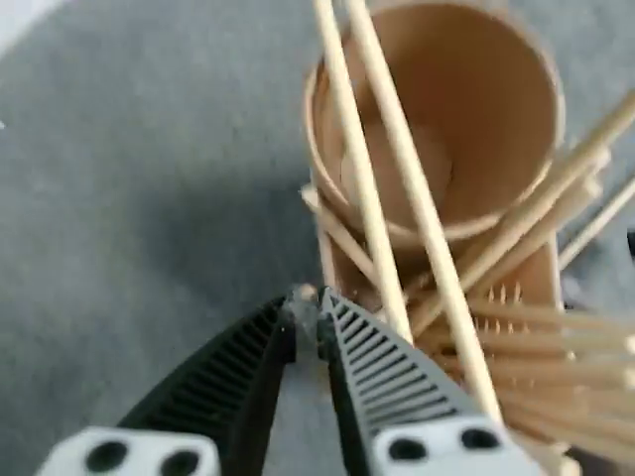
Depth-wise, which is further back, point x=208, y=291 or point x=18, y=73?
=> point x=18, y=73
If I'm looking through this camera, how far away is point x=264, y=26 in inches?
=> 13.6
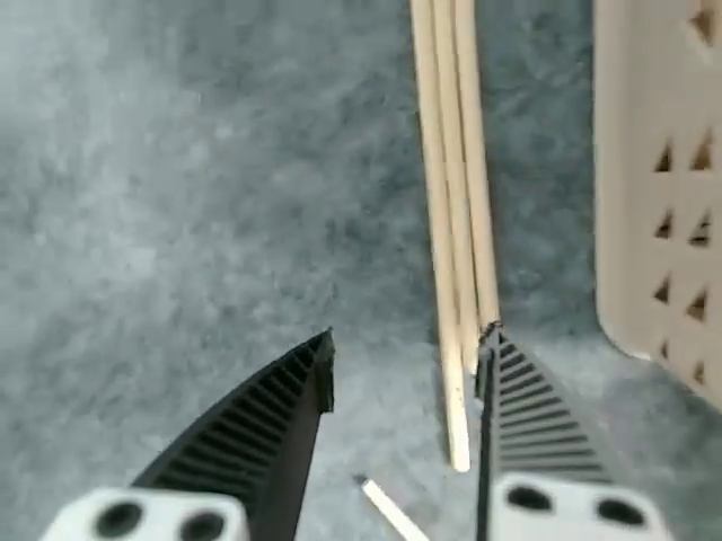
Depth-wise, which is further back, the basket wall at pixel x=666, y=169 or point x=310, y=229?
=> point x=310, y=229
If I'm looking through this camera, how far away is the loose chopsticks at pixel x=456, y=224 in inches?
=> 5.9
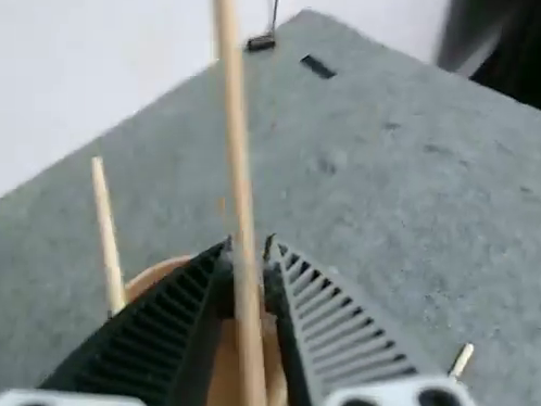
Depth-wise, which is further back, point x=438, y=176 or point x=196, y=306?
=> point x=438, y=176
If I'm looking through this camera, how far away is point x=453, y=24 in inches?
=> 45.6
